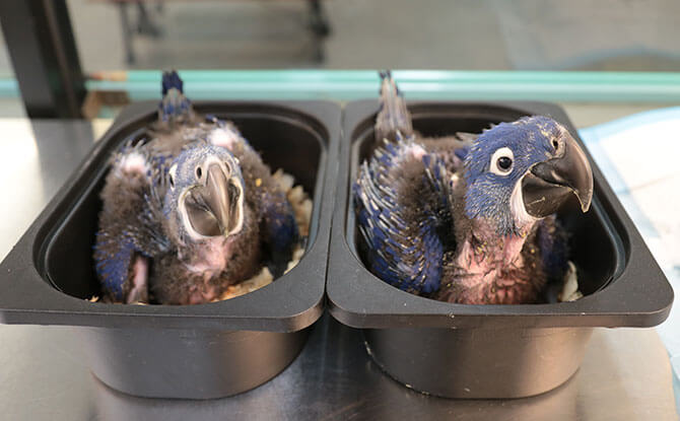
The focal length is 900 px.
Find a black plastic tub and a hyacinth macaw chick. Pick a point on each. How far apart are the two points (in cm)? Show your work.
Black plastic tub: at (491, 329), depth ~ 45.1 cm
Hyacinth macaw chick: at (472, 213), depth ~ 47.5 cm
Offset across the image ~ 5.8 cm
Depth offset = 47.5 - 45.1 = 2.4 cm
Total distance = sqrt(offset across the image**2 + depth offset**2) = sqrt(5.8**2 + 2.4**2) = 6.3 cm
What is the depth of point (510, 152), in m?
0.456
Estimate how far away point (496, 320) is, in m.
0.438
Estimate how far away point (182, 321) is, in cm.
44.3
